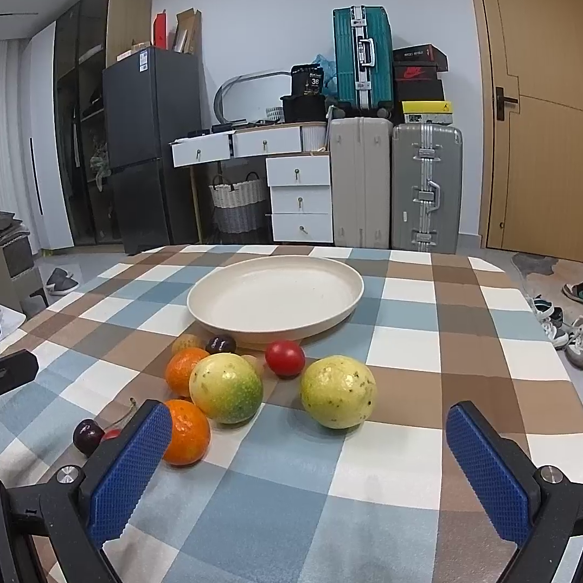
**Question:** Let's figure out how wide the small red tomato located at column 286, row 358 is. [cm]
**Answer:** 3.5 cm

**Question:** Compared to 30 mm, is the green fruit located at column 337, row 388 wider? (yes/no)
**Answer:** yes

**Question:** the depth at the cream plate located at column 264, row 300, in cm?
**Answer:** 44.0 cm

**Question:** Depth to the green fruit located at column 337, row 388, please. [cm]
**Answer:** 21.7 cm

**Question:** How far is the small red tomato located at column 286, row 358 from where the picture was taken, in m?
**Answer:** 0.290 m

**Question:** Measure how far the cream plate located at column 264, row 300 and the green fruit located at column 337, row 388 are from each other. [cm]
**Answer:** 24.5 cm

